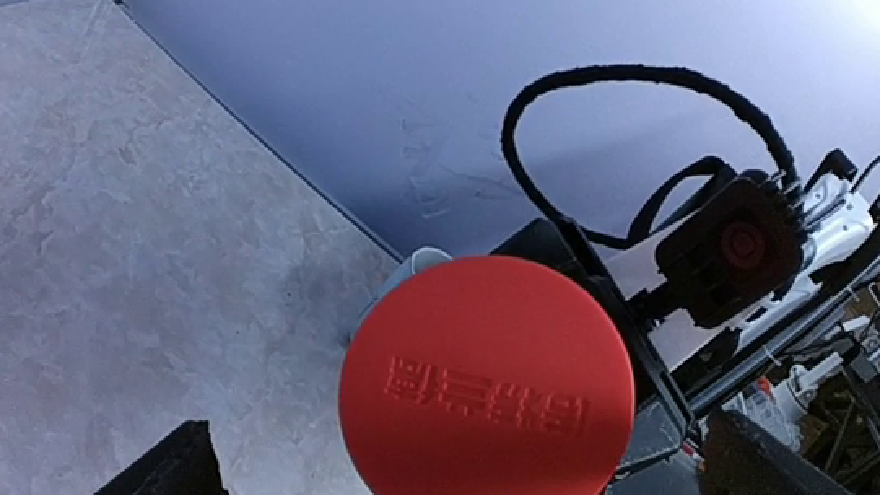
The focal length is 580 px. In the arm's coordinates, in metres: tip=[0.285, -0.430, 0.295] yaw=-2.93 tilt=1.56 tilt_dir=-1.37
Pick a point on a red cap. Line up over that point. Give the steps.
Red cap: pixel (487, 398)
Going straight down, the gripper lands at: (461, 454)
Offset right in the image ≈ -0.006 m, after correcting for the viewing angle (in raw pixels, the point is right of the landing spot)
Offset up in the image ≈ 0.001 m
Image right, in the arm's axes = (cos(yaw), sin(yaw)) = (cos(-2.93), sin(-2.93)) = (-0.978, -0.210)
Image up, in the arm's axes = (-sin(yaw), cos(yaw)) = (0.210, -0.978)
Move = offset right · image right + offset up · image up = -0.006 · (-0.978, -0.210) + 0.001 · (0.210, -0.978) = (0.006, 0.000) m
Target = tip + move = (0.285, -0.430) + (0.006, 0.000) = (0.291, -0.430) m
Length of the move = √(0.006² + 0.000²) = 0.006 m
Lined up before the move (within 0.02 m)? 0.006 < 0.02, so yes
